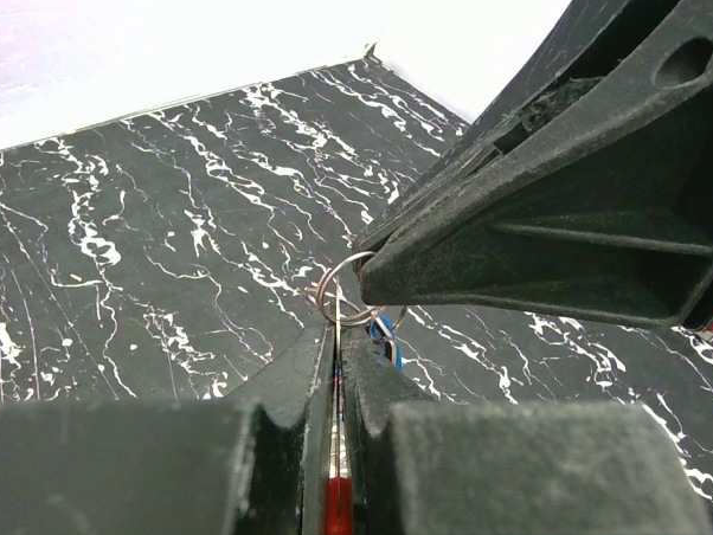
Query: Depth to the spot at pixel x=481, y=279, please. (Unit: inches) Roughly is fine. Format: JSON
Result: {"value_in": 5}
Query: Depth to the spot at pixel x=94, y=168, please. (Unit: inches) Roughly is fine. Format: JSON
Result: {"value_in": 19}
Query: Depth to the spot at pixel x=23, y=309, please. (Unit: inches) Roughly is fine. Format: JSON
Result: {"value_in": 14}
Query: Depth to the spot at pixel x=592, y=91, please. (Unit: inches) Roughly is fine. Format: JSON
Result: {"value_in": 4}
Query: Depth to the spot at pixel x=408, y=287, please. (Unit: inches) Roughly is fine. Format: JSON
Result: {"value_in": 5}
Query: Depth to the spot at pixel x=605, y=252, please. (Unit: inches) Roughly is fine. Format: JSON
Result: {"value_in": 5}
